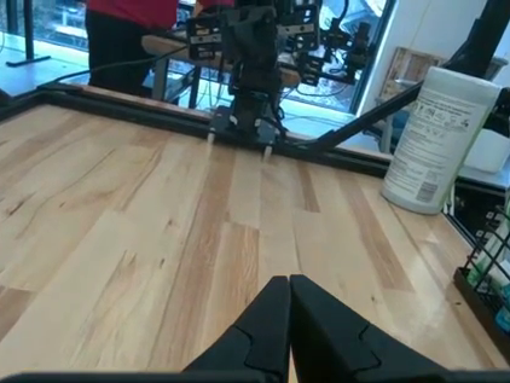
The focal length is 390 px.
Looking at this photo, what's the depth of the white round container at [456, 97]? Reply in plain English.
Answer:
The white round container at [456, 97] sits 55.5 centimetres from the camera.
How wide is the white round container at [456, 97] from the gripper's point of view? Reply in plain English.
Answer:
Edge to edge, the white round container at [456, 97] spans 9.8 centimetres.
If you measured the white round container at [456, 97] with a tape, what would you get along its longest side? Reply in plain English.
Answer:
The longest measurement of the white round container at [456, 97] is around 21.1 centimetres.
